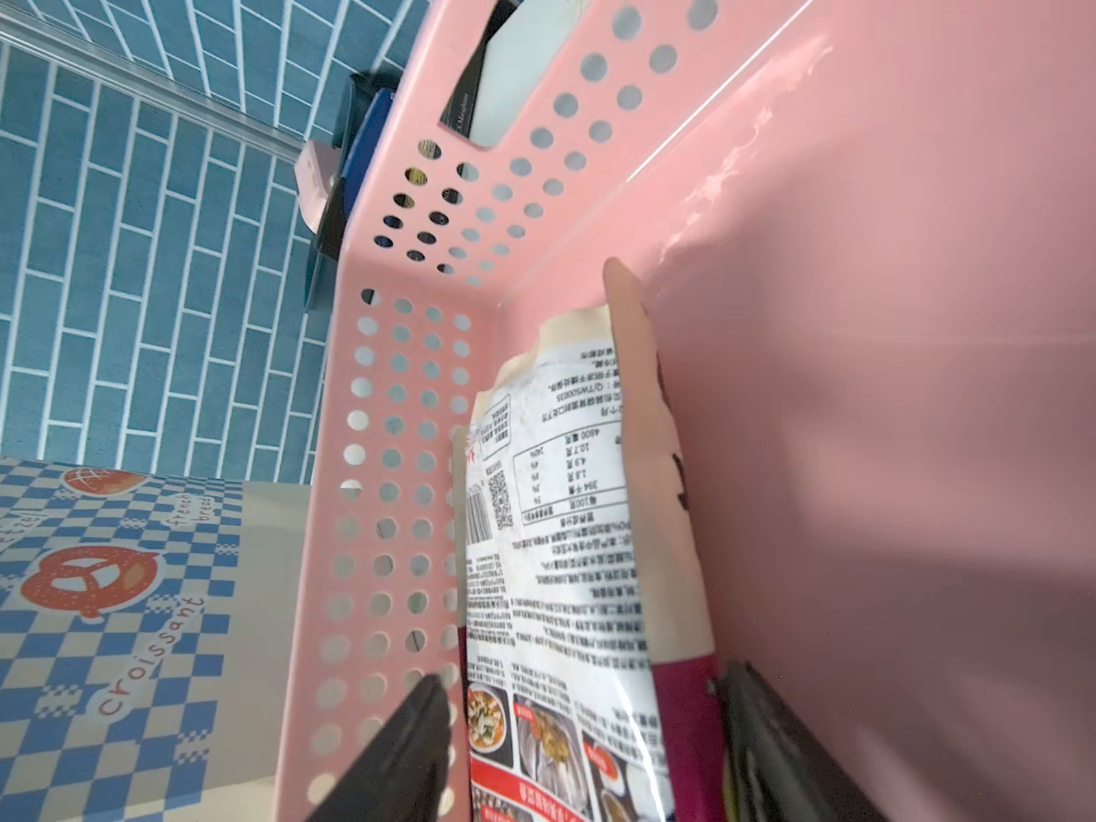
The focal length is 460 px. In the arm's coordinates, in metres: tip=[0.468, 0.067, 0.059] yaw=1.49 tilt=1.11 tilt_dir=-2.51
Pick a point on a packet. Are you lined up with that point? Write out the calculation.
Packet: pixel (589, 646)
Spot straight below the gripper: (579, 688)
Error right in the image ≈ 0.003 m
Error up in the image ≈ 0.008 m
Image right, in the arm's axes = (cos(yaw), sin(yaw)) = (cos(1.49), sin(1.49)) = (0.081, 0.997)
Image up, in the arm's axes = (-sin(yaw), cos(yaw)) = (-0.997, 0.081)
Move = error right × image right + error up × image up = 0.003 × (0.081, 0.997) + 0.008 × (-0.997, 0.081) = (-0.008, 0.004) m
Target = tip + move = (0.468, 0.067) + (-0.008, 0.004) = (0.460, 0.071) m
Length of the move = √((-0.008)² + 0.004²) = 0.009 m
Lined up (within 0.02 m)? 0.009 < 0.02, so yes
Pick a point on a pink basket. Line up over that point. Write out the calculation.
Pink basket: pixel (940, 320)
Spot straight below the gripper: (579, 688)
Error right in the image ≈ 0.062 m
Error up in the image ≈ 0.066 m
Image right, in the arm's axes = (cos(yaw), sin(yaw)) = (cos(1.49), sin(1.49)) = (0.081, 0.997)
Image up, in the arm's axes = (-sin(yaw), cos(yaw)) = (-0.997, 0.081)
Move = error right × image right + error up × image up = 0.062 × (0.081, 0.997) + 0.066 × (-0.997, 0.081) = (-0.061, 0.067) m
Target = tip + move = (0.468, 0.067) + (-0.061, 0.067) = (0.407, 0.134) m
Length of the move = √((-0.061)² + 0.067²) = 0.091 m
Lined up to begin with (within 0.02 m)? 0.091 ≥ 0.02, so no
